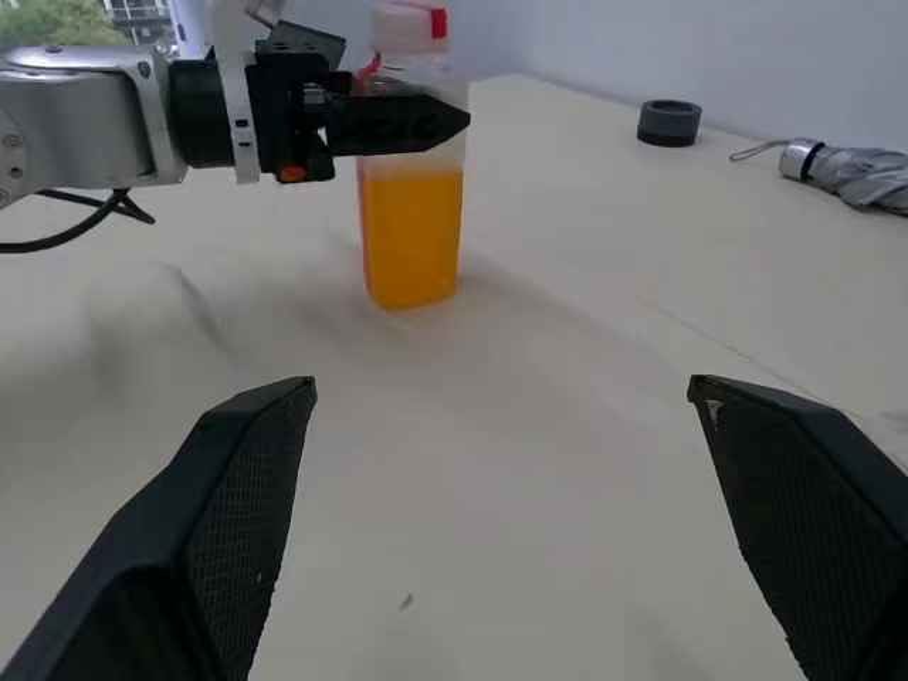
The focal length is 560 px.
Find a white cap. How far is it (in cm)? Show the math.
Location: (405, 27)
Edge pixels: (372, 26), (446, 26)
Span in pixels = 446 - 372 = 74 px
True span ≈ 3.9 cm
Distance = focal length * true span / span in pixels = 560 * 3.9 / 74 = 29.5 cm
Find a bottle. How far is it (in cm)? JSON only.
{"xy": [412, 192], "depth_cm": 32.5}
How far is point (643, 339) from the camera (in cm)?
33.6
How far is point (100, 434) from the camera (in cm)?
27.7
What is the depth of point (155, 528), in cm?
5.9
